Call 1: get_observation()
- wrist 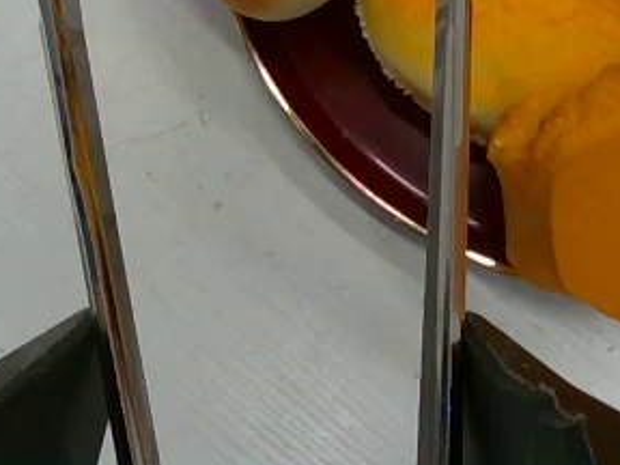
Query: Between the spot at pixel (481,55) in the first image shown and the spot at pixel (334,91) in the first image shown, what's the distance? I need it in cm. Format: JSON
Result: {"value_cm": 7.0}
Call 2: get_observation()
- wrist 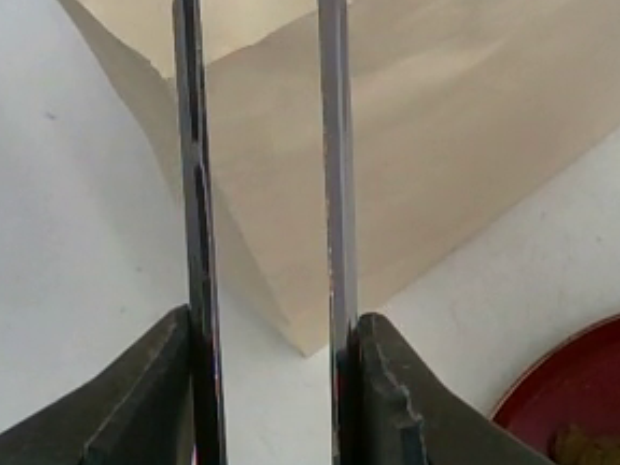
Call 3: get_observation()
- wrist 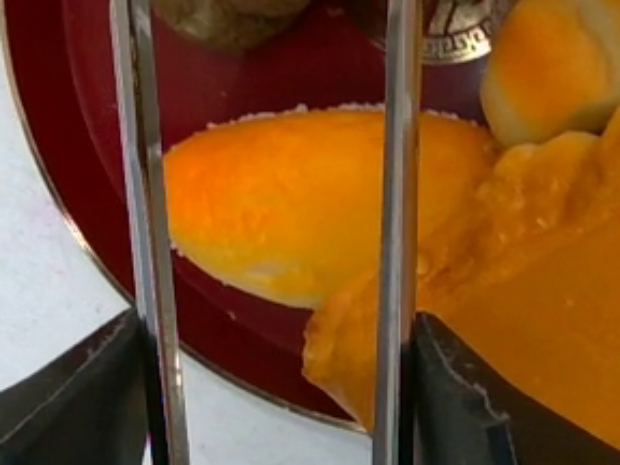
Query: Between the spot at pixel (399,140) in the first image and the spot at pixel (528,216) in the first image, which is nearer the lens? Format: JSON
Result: {"value": "spot at pixel (528,216) in the first image"}
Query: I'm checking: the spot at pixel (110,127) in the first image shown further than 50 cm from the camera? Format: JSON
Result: {"value": false}
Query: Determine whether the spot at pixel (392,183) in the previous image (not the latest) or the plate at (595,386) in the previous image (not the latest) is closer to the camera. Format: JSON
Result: {"value": "spot at pixel (392,183) in the previous image (not the latest)"}
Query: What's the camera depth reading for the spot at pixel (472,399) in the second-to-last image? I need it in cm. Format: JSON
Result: {"value_cm": 47.2}
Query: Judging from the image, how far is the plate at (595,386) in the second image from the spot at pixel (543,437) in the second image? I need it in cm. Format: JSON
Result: {"value_cm": 4.2}
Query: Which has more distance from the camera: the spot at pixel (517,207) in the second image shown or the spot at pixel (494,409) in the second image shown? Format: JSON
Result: {"value": "spot at pixel (517,207) in the second image shown"}
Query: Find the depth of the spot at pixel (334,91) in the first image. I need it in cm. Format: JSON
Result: {"value_cm": 30.2}
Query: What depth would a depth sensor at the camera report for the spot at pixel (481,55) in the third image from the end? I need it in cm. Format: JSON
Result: {"value_cm": 24.4}
